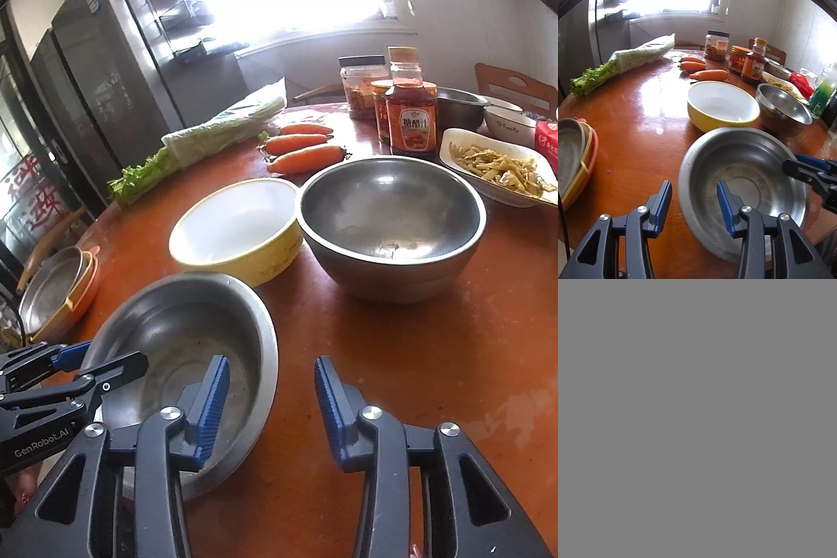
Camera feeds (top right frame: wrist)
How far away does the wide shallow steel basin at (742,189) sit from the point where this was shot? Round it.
About 14 cm from the camera.
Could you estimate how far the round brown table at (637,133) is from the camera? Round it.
Maybe 19 cm.
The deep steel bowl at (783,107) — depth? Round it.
Estimated at 22 cm.
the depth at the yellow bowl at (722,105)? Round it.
23 cm or so.
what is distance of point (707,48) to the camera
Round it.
Looks like 47 cm.
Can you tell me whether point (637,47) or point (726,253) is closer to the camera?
Point (726,253) sits closer.
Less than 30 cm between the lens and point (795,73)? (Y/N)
N.
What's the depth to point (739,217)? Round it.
It's about 7 cm away.
